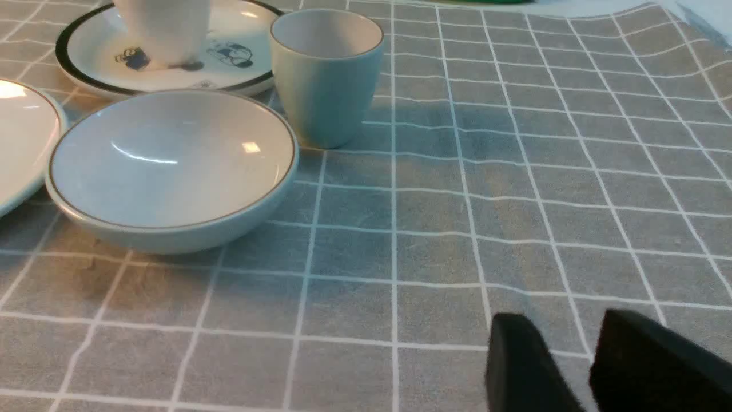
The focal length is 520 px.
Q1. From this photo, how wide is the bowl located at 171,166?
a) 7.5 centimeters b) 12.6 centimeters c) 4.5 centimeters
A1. b

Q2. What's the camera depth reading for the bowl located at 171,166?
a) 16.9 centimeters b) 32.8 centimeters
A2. b

